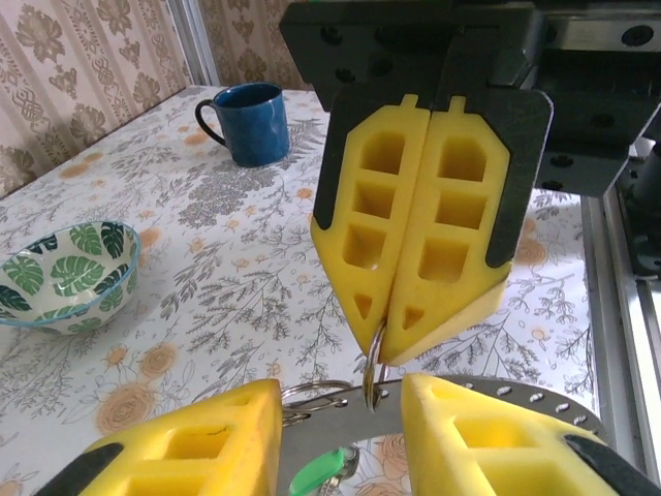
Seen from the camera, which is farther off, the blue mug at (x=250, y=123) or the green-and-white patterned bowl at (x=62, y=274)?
the blue mug
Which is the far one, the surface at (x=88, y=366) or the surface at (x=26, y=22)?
the surface at (x=26, y=22)
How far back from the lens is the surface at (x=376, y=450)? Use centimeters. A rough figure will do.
26 centimeters
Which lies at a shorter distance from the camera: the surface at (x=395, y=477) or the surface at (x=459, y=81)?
the surface at (x=459, y=81)
